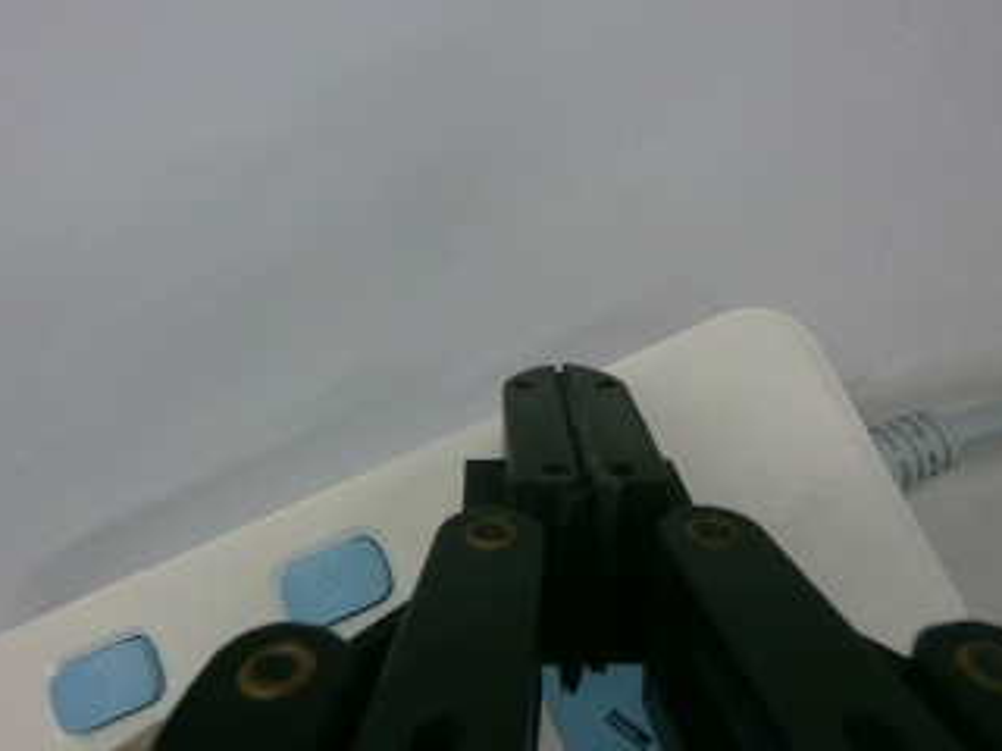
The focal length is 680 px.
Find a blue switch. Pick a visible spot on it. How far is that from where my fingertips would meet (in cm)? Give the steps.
Where the fingertips would meet: at (562, 421), depth: about 11.4 cm
Blue switch: at (104, 686), depth: about 11.2 cm
Ahead = object depth - fingertip depth = 11.2 - 11.4 = -0.2 cm
Right of the fingertips: about -7.6 cm
Down from the fingertips: about 4.4 cm
Straight-line distance = sqrt(ahead^2 + right^2 + down^2) = sqrt((-0.2)^2 + (-7.6)^2 + 4.4^2) = 8.8 cm
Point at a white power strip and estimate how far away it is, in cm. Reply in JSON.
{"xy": [756, 427], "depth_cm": 11.5}
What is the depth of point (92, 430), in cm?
15.4
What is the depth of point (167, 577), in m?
0.12
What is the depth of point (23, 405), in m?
0.16
